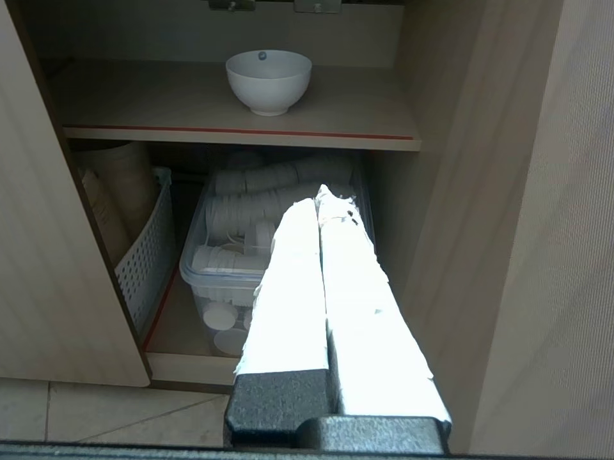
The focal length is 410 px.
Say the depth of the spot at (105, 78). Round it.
66 cm
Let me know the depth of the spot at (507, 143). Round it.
32 cm
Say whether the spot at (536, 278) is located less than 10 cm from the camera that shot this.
No
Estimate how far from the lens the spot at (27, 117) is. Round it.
39 cm
